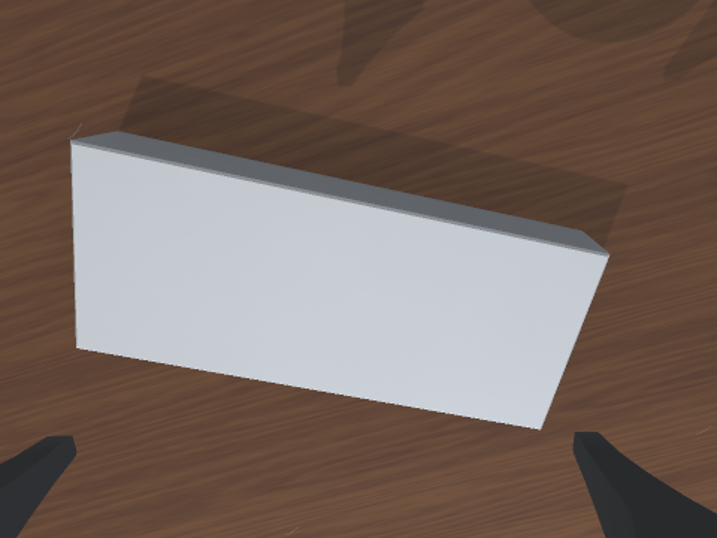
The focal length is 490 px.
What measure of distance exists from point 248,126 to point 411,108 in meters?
0.054

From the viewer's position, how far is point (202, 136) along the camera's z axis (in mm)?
167

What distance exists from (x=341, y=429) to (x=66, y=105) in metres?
0.153

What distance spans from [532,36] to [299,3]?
72mm

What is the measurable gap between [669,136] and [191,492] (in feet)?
0.782

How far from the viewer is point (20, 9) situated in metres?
0.158

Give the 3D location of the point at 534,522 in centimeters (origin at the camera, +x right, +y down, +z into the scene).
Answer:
(8.1, 11.7, 21.9)

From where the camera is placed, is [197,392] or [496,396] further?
[197,392]

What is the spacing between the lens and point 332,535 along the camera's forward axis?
0.230 m

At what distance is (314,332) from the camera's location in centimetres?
16.1

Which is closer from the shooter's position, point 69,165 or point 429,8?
point 429,8

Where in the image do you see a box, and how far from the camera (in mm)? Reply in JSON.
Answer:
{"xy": [323, 281], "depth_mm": 154}

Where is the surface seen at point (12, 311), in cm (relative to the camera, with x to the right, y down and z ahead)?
(-12.9, 1.6, 19.7)

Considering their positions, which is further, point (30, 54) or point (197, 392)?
point (197, 392)

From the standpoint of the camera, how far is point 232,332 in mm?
163

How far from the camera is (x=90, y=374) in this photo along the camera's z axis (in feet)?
0.673

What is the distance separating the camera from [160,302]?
161 millimetres

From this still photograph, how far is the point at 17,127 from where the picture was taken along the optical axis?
6.73 inches
